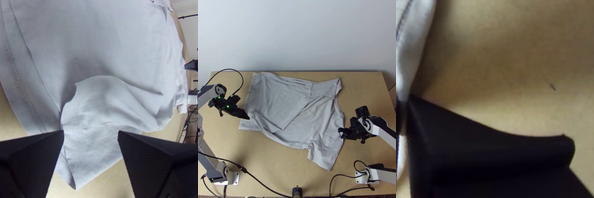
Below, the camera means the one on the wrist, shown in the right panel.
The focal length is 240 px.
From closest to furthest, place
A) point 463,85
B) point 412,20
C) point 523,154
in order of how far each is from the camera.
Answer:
point 523,154 < point 412,20 < point 463,85

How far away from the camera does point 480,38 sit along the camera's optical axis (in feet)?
0.32

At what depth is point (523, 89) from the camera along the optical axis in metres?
0.11

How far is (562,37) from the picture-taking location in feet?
0.32

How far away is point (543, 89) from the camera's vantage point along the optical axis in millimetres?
108

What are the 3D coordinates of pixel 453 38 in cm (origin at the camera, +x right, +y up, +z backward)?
(-1.7, 2.6, -9.9)

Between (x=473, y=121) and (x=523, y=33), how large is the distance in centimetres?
4.5

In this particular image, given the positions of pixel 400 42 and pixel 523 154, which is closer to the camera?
pixel 523 154

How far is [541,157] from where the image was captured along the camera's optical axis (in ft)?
0.16

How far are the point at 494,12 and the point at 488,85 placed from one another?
0.105 ft

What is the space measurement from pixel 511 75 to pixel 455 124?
1.71 inches

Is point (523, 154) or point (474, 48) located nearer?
point (523, 154)

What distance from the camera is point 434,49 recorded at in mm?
100

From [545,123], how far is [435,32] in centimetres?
6.7

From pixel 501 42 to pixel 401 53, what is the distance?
4.2 centimetres

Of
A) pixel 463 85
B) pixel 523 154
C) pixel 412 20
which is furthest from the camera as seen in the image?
pixel 463 85

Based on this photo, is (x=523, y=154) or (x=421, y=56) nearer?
(x=523, y=154)

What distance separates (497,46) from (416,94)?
4.3 cm

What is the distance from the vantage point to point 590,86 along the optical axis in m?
0.11

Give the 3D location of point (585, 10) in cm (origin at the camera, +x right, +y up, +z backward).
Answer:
(4.1, 3.3, -9.3)

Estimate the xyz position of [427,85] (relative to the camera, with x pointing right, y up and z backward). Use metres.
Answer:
(-0.031, 0.006, -0.107)

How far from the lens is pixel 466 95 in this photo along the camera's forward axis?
110 mm

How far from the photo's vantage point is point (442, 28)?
0.10 meters
